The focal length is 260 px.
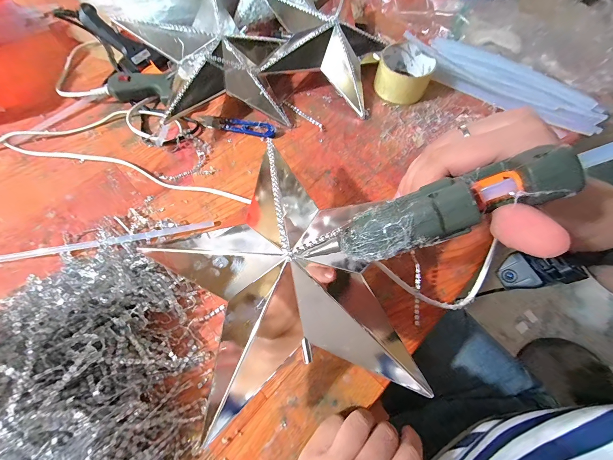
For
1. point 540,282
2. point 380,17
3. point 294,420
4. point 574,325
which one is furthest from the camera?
point 574,325

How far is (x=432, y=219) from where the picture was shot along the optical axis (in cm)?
12.4

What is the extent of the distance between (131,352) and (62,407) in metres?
0.05

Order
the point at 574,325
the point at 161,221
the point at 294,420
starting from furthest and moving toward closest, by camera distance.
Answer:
1. the point at 574,325
2. the point at 161,221
3. the point at 294,420

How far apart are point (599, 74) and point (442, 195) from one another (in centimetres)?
50.3

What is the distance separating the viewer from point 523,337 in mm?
973

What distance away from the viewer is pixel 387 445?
0.20 m

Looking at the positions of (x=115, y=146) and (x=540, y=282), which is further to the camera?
(x=115, y=146)

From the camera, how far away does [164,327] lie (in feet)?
0.85

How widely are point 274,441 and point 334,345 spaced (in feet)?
0.40

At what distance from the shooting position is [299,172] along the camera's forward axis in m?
0.35

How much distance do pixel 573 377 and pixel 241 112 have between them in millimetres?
1319

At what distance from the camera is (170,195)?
13.04 inches

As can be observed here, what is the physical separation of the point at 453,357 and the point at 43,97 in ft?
2.39

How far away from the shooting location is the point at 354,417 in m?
0.21

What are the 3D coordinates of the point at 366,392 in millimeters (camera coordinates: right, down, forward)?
(57, 155, 245)

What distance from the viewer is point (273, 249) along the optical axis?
199mm

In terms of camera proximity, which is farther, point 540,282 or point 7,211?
point 7,211

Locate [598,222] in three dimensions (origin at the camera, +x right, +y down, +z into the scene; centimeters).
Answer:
(18.6, -0.5, 16.4)

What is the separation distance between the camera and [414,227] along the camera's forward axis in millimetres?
128

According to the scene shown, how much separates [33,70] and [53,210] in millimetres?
284

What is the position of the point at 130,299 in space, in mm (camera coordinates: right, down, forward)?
(-175, 69, 255)

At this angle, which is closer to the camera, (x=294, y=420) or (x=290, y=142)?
(x=294, y=420)
